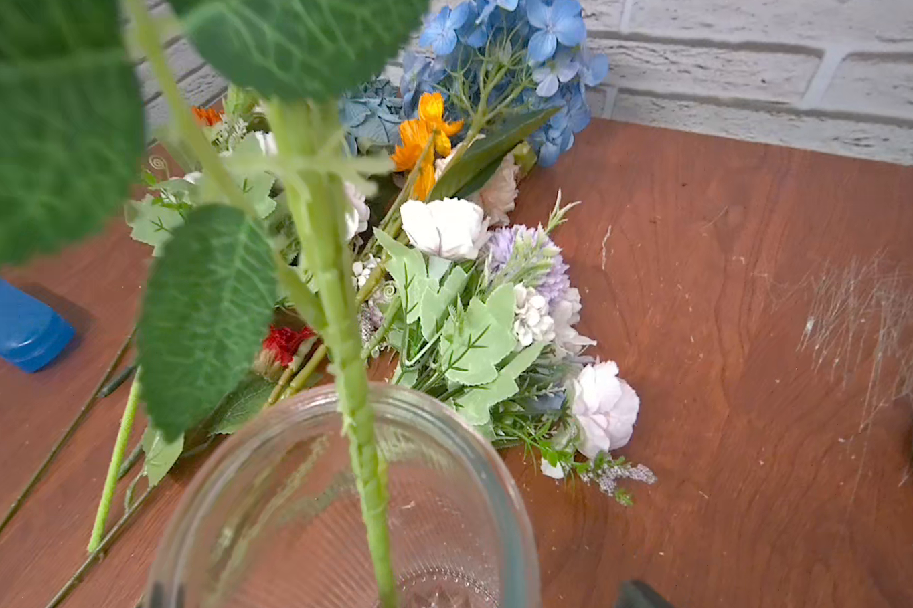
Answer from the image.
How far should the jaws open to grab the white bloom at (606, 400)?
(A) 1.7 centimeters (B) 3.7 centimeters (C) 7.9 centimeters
B
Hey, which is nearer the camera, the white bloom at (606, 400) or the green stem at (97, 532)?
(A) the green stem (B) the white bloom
B
